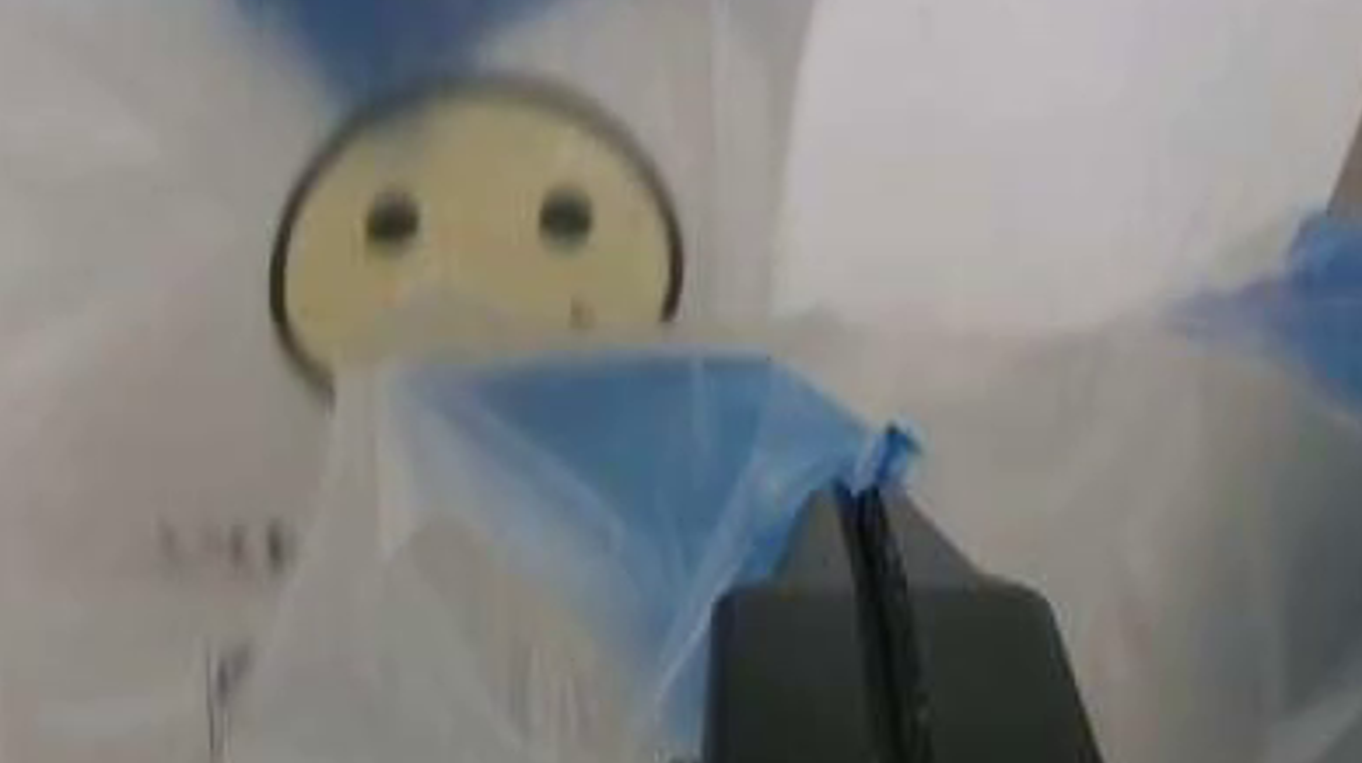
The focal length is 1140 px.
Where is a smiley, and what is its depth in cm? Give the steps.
Pixel: (491, 194)
Edge pixels: (275, 257), (661, 184)
Size in pixels = √((661 - 275)² + (257 - 184)²) = 393 px
Real size ≈ 12.8 cm
Distance = focal length · real size / size in pixels = 1140 · 12.8 / 393 = 37.1 cm
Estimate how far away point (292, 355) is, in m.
0.361
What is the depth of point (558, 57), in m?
0.361
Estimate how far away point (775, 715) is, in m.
0.109
